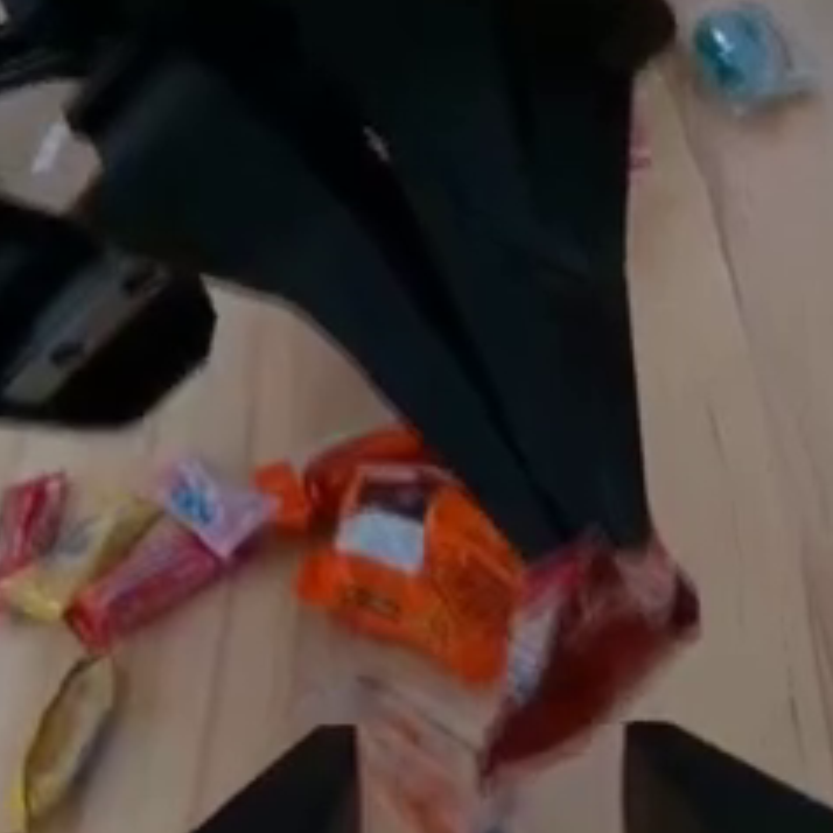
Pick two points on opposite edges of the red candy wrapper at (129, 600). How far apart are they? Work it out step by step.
True span ≈ 4.6 cm
Endpoints: (83, 643), (197, 540)
Apparent span = √((197 - 83)² + (643 - 540)²) = 154 px
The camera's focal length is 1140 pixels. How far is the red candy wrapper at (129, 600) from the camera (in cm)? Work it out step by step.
Distance = focal length · true span / apparent span = 1140 · 4.6 / 154 = 34.1 cm
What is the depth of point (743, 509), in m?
0.30
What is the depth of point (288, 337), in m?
0.41
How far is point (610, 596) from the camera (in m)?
0.12
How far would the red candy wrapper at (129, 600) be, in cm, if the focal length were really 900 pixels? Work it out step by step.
Distance = focal length · true span / apparent span = 900 · 4.6 / 154 = 26.9 cm
